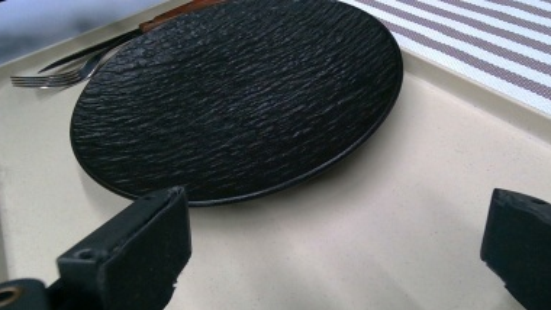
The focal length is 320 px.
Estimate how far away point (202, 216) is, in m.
0.166
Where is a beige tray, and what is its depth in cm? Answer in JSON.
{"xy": [335, 264], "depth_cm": 14.1}
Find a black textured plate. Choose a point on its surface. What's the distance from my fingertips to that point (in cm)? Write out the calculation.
Where the fingertips would meet: at (329, 192), depth: about 11.2 cm
Black textured plate: at (241, 97), depth: about 20.4 cm
Forward = object depth - fingertip depth = 20.4 - 11.2 = 9.2 cm
Right of the fingertips: about -4.9 cm
Down from the fingertips: about -5.6 cm
Straight-line distance = sqrt(forward^2 + right^2 + down^2) = sqrt(9.2^2 + (-4.9)^2 + (-5.6)^2) = 11.8 cm
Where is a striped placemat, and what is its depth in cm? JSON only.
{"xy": [529, 47], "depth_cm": 22.2}
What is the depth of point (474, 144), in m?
0.171
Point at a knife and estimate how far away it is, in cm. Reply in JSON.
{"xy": [110, 41], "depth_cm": 28.5}
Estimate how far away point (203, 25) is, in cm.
25.5
